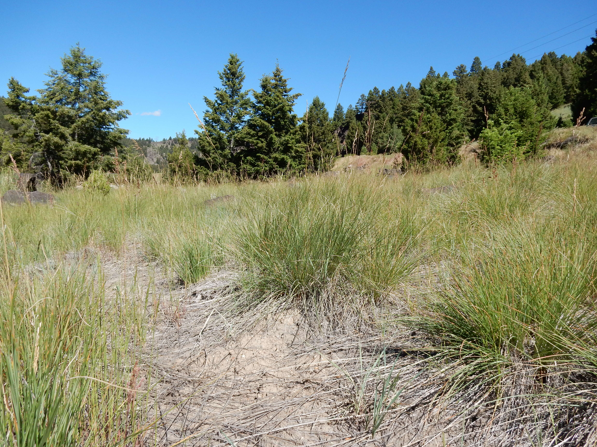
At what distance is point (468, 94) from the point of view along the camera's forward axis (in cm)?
3606

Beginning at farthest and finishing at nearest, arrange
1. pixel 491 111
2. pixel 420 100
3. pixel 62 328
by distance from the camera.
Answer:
1. pixel 491 111
2. pixel 420 100
3. pixel 62 328

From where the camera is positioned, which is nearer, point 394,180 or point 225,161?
point 225,161

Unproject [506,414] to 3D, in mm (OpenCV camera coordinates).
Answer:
(768, 709, 1138)

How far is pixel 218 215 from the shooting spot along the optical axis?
3.64 meters

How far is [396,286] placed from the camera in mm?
1962

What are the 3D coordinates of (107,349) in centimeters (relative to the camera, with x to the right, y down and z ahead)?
(-99, 65, 159)

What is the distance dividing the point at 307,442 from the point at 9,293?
1.15 m

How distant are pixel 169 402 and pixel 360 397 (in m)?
0.83

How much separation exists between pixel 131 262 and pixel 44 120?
21.4 m

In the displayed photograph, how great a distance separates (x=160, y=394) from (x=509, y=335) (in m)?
1.54

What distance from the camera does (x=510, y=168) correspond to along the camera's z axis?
181 inches

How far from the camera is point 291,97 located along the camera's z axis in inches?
733

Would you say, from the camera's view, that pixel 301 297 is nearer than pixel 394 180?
Yes

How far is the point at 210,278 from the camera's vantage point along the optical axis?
249 cm

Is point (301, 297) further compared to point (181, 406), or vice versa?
point (301, 297)

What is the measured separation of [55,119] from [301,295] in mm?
24443

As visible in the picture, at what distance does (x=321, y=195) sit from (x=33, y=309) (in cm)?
216

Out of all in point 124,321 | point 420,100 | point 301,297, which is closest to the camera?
point 124,321

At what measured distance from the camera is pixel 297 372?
1.55m

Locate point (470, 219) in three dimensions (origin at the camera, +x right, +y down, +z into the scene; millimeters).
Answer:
(1584, -36, 2834)

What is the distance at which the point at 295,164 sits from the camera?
5.84 meters

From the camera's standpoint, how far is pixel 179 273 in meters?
2.51
